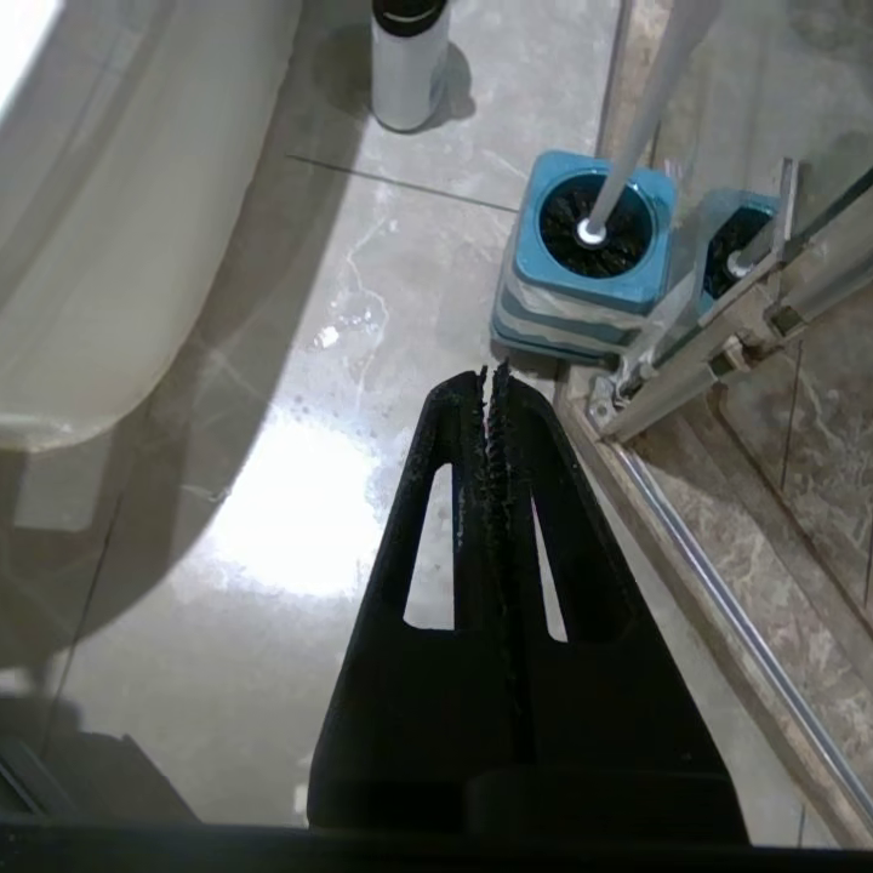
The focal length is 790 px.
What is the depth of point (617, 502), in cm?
64.7
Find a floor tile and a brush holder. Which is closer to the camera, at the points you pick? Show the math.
Floor tile: at (529, 56), depth: about 75.6 cm
Brush holder: at (577, 295), depth: about 52.9 cm
Comparison: 52.9 < 75.6
Closer to the camera: brush holder
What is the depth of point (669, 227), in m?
0.526
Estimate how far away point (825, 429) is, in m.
0.660
